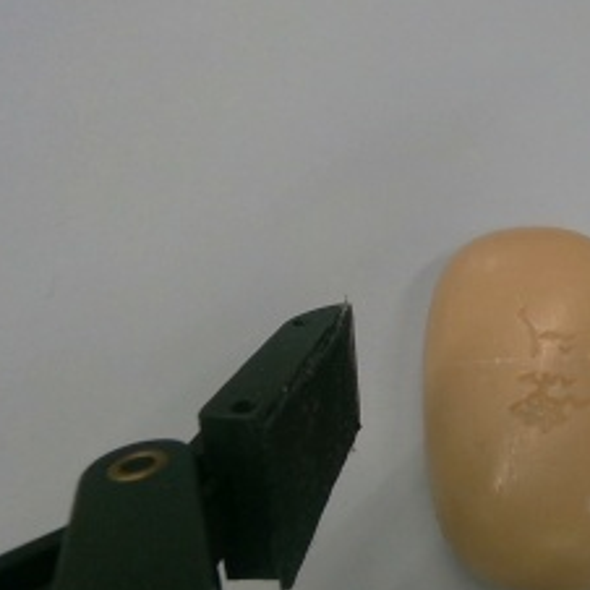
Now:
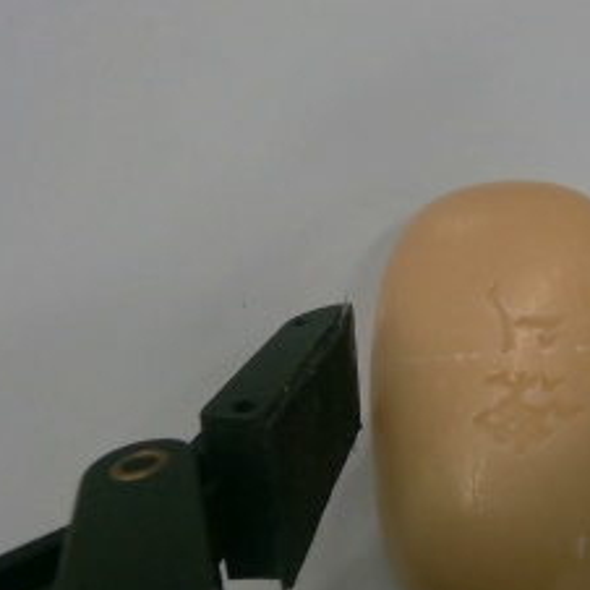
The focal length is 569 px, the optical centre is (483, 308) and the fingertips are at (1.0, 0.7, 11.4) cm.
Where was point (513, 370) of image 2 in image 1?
[539, 371]
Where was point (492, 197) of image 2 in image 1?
[519, 238]
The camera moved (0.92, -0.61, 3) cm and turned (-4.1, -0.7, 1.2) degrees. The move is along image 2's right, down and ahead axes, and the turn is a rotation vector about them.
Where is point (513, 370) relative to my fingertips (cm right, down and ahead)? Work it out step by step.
In image 1: (539, 371)
Lens distortion: small
Without the rotation = (539, 371) rotated by (4.1, 0.7, -1.2) degrees = (547, 329)
Parallax in y = 329 - 370 = -41 px
Pixels from centre = 329 - 308 = 21 px
Depth = (focal length · move down - pixels from centre · move ahead) / parallax = (569 · (-0.61) - 21 · 3) / (-41) = (-347.09 - 63) / (-41) = -410.09 / (-41) = 10.0 cm
Right of the camera = (x - centre x) · depth / focal length = (513 - 483) · 10.0 / 569 = 0.5 cm
Down from the camera = (y - centre y) · depth / focal length = (370 - 308) · 10.0 / 569 = 1.1 cm
From the fingertips = (right, down, depth) - fingertips = (0.5, 1.1, 10.0) - (1.0, 0.7, 11.4) = (-0.5, 0.4, -1.4) cm
If I closed now, would that point be between the fingertips? yes
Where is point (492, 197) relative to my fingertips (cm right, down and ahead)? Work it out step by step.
In image 1: (519, 238)
Lens distortion: small
Without the rotation = (519, 238) rotated by (4.1, 0.7, -1.2) degrees = (525, 195)
Parallax in x = 525 - 492 = 33 px
Pixels from centre = 525 - 483 = 42 px
Depth = (focal length · move right - pixels from centre · move ahead) / parallax = (569 · 0.92 - 42 · 3) / 33 = (523.48 - 126) / 33 = 397.48 / 33 = 12.0 cm
Right of the camera = (x - centre x) · depth / focal length = (492 - 483) · 12.0 / 569 = 0.2 cm
Down from the camera = (y - centre y) · depth / focal length = (197 - 308) · 12.0 / 569 = -2.3 cm
From the fingertips = (right, down, depth) - fingertips = (0.2, -2.3, 12.0) - (1.0, 0.7, 11.4) = (-0.8, -3.0, 0.6) cm
If I closed now, would that point be between the fingertips? no
